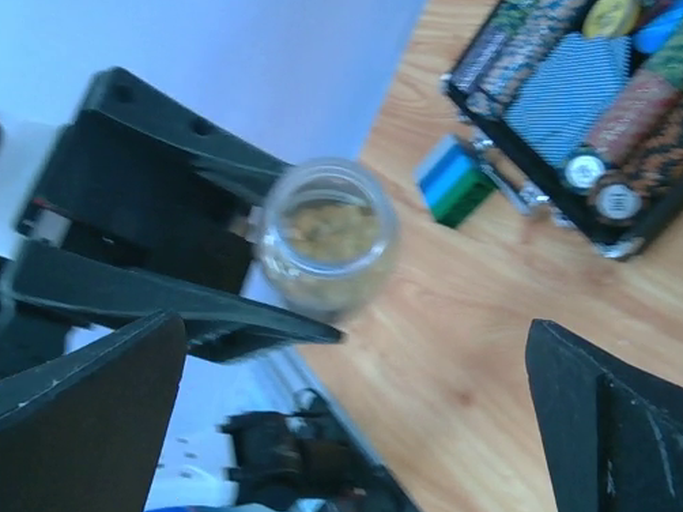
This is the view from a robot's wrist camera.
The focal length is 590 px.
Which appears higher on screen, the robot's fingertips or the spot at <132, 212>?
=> The spot at <132, 212> is higher in the frame.
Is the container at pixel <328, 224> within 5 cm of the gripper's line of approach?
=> yes
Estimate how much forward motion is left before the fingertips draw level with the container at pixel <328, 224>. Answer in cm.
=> About 5.8 cm, forward only.
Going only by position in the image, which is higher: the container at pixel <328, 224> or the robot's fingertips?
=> The container at pixel <328, 224> is higher in the image.
